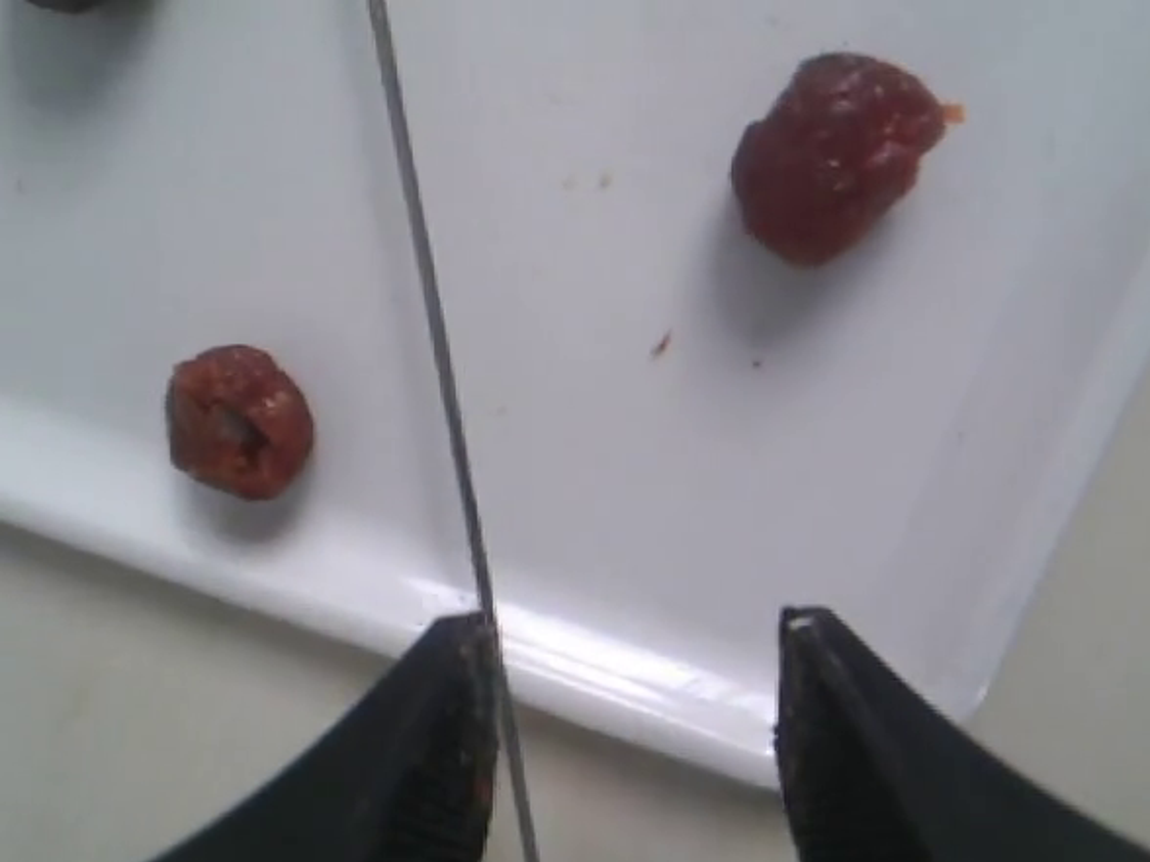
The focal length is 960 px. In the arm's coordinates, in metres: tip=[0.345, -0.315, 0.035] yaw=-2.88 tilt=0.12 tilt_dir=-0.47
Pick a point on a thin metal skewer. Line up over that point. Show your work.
Thin metal skewer: pixel (384, 43)
Going straight down, the gripper lands at: (657, 536)
Gap right in the picture ≈ -0.044 m
Gap up in the picture ≈ 0.079 m
Picture right, in the arm's axes = (cos(yaw), sin(yaw)) = (cos(-2.88), sin(-2.88)) = (-0.966, -0.259)
Picture up, in the arm's axes = (-sin(yaw), cos(yaw)) = (0.259, -0.966)
Move = gap right * picture right + gap up * picture up = -0.044 * (-0.966, -0.259) + 0.079 * (0.259, -0.966) = (0.063, -0.065) m
New position = tip + move = (0.345, -0.315) + (0.063, -0.065) = (0.408, -0.380) m
Length of the move = sqrt(0.063^2 + (-0.065)^2) = 0.091 m
Lined up before moving (within 0.02 m)? 0.091 >= 0.02, so no
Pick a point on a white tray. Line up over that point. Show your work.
White tray: pixel (202, 196)
Going straight down, the gripper lands at: (657, 536)
Gap right in the picture ≈ -0.076 m
Gap up in the picture ≈ 0.056 m
Picture right, in the arm's axes = (cos(yaw), sin(yaw)) = (cos(-2.88), sin(-2.88)) = (-0.966, -0.259)
Picture up, in the arm's axes = (-sin(yaw), cos(yaw)) = (0.259, -0.966)
Move = gap right * picture right + gap up * picture up = -0.076 * (-0.966, -0.259) + 0.056 * (0.259, -0.966) = (0.088, -0.034) m
New position = tip + move = (0.345, -0.315) + (0.088, -0.034) = (0.433, -0.349) m
Length of the move = sqrt(0.088^2 + (-0.034)^2) = 0.094 m
Lined up before moving (within 0.02 m)? 0.094 >= 0.02, so no
